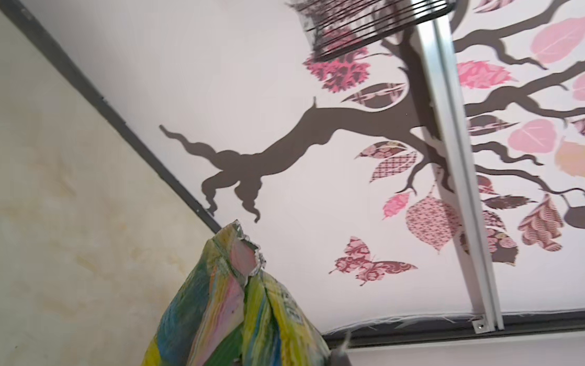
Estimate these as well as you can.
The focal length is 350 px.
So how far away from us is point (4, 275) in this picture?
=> approx. 0.318 metres
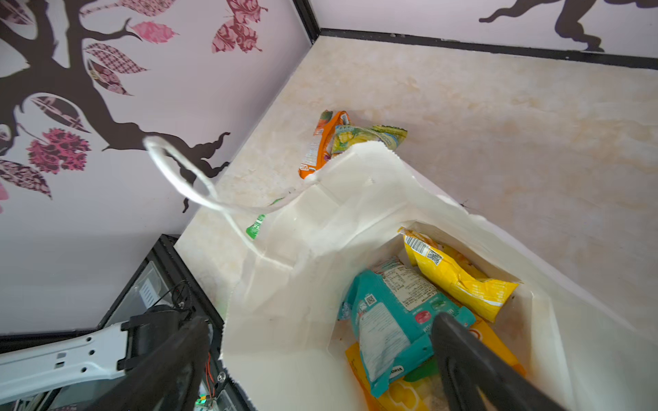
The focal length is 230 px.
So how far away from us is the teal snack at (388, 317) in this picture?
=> approx. 0.279 metres
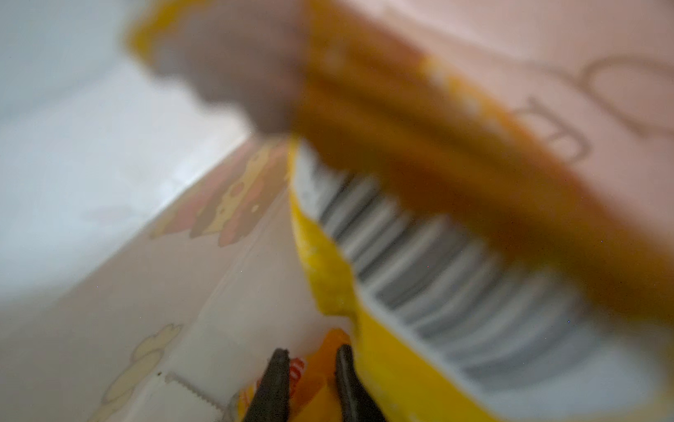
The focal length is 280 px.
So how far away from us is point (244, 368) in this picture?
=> approx. 0.112 metres
